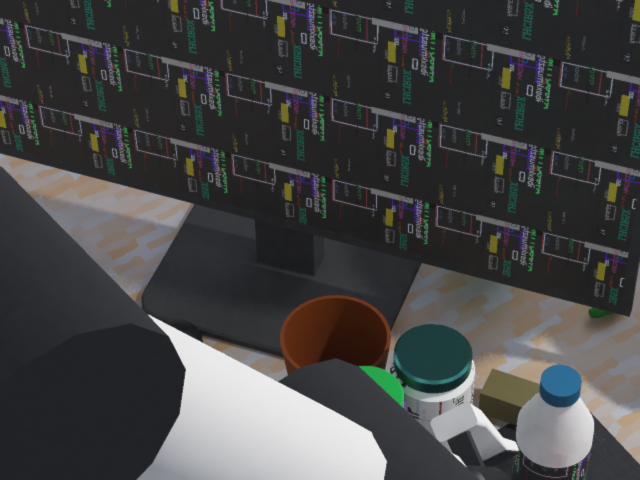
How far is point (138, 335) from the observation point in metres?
0.64

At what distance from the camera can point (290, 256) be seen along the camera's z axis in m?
1.61

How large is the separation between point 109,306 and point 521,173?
32.11 inches

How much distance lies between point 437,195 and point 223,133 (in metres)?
0.19

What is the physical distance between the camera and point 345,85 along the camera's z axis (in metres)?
1.42

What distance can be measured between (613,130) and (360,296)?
0.33 meters

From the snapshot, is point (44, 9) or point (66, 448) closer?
point (66, 448)

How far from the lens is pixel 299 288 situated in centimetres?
160.5

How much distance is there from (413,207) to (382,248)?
65 mm

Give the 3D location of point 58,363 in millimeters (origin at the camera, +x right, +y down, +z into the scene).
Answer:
(-90, 42, 622)

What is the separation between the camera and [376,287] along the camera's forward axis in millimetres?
1604

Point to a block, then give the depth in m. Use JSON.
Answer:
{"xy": [505, 395], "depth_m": 1.494}

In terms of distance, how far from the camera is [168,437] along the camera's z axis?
2.312 feet

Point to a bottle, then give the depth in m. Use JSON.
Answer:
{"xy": [554, 430], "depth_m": 1.332}

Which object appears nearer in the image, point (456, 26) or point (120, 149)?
point (456, 26)

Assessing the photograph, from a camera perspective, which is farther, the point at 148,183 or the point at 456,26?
the point at 148,183

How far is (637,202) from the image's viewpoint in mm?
1397

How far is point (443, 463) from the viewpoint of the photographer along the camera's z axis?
828 mm

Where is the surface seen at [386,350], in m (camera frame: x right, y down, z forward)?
(0.052, 0.086, 1.419)
